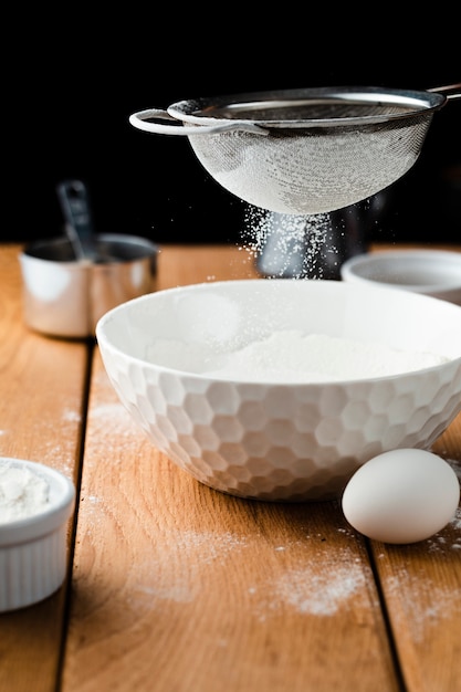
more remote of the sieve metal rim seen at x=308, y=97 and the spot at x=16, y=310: The spot at x=16, y=310.
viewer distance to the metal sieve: 33.5 inches.
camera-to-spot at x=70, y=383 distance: 39.7 inches.
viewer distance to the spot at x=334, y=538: 30.8 inches.
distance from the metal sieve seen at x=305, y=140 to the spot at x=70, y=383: 10.2 inches.
